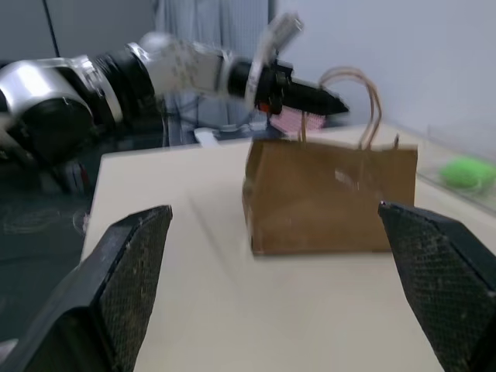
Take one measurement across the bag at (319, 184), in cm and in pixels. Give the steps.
Physical size: about 21.2 cm
Opposite edges: (243, 184), (415, 184)
Apparent size = 415 - 243 = 172 px
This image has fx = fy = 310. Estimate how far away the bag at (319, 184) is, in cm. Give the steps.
Distance from the camera = focal length * physical size / apparent size = 310 * 21.2 / 172 = 38.2 cm
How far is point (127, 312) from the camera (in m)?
0.068
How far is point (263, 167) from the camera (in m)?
0.360
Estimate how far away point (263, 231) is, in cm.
37.3
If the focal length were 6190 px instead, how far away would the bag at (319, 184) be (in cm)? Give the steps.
Distance from the camera = focal length * physical size / apparent size = 6190 * 21.2 / 172 = 763.0 cm
